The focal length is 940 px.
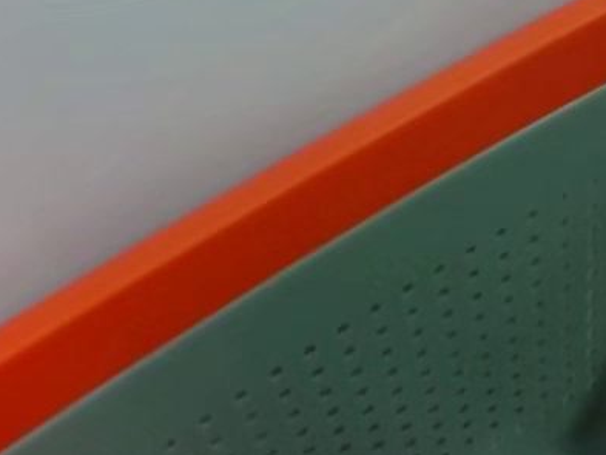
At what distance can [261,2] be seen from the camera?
0.20 m

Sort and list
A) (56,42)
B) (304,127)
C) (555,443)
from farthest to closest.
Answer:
(555,443) → (304,127) → (56,42)

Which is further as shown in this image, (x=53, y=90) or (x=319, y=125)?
(x=319, y=125)

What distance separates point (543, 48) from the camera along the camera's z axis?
0.696 feet

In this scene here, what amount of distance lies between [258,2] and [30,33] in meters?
0.05

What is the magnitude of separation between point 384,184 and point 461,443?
12.7 centimetres

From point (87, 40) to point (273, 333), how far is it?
78 mm

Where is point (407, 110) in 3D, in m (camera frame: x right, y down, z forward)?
(0.023, -0.026, 0.206)

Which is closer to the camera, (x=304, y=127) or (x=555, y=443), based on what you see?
(x=304, y=127)

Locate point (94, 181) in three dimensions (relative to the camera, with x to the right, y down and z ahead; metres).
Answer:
(-0.046, -0.010, 0.211)

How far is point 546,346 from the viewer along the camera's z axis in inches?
11.54

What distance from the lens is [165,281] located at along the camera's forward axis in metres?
0.20

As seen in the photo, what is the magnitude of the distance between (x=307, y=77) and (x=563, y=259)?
0.10 m

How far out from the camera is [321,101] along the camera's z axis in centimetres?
22.8

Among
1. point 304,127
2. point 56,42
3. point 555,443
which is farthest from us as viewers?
point 555,443

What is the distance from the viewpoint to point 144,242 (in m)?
0.20

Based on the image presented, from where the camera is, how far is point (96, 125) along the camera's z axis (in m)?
0.20

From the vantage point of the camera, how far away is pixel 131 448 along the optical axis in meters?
0.22

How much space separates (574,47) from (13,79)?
0.12 m

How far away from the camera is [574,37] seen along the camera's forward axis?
215 millimetres

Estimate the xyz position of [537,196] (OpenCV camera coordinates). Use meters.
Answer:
(0.061, -0.008, 0.243)

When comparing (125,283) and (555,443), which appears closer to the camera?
(125,283)
